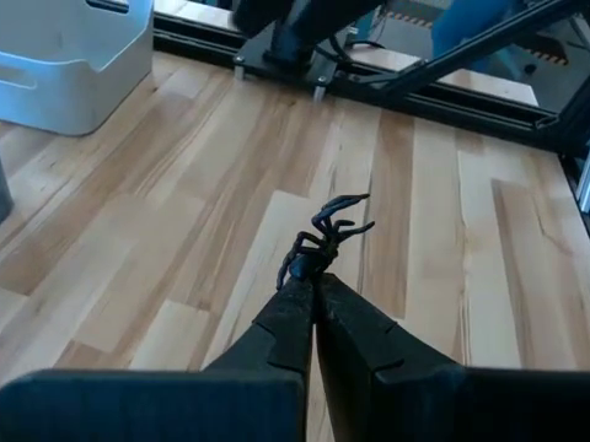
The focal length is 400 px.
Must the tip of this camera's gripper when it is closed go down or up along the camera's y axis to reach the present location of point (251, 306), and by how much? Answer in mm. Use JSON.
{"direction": "down", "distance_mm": 44}

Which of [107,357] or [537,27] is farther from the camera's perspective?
[537,27]

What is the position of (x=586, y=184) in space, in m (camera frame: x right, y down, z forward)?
(0.323, -0.040, 0.451)

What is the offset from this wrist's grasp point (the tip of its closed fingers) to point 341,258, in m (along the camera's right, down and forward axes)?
(0.033, 0.012, 0.234)

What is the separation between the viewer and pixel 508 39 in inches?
17.79

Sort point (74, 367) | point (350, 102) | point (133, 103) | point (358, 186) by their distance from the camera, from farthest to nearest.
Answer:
point (350, 102), point (133, 103), point (358, 186), point (74, 367)

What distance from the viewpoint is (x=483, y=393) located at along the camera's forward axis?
0.118 feet

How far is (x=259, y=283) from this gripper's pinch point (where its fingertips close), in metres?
0.207

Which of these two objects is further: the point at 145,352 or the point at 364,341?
the point at 145,352

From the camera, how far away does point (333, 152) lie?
44.4 centimetres

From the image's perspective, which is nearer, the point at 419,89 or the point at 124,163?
the point at 124,163

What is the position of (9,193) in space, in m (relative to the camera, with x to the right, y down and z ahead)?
(-0.234, -0.023, 0.314)

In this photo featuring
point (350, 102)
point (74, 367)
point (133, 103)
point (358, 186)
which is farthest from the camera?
point (350, 102)

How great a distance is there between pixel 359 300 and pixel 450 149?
1.476 ft

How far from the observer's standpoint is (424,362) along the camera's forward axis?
0.202ft

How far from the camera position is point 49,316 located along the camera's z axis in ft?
0.867

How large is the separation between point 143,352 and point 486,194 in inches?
14.72

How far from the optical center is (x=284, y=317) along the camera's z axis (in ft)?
0.251

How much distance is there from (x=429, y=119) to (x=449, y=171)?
0.343 feet

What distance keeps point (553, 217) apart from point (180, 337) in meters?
0.395

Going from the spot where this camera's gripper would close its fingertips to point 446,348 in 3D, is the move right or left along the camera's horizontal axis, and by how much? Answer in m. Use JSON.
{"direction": "right", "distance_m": 0.108}

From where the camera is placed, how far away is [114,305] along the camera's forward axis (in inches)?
10.94

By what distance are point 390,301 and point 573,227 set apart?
0.243 m

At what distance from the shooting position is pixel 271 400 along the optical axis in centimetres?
3.4

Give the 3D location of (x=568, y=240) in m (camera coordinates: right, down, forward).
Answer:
(0.275, 0.019, 0.408)

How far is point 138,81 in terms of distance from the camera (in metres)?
0.468

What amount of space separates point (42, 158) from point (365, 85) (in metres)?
0.379
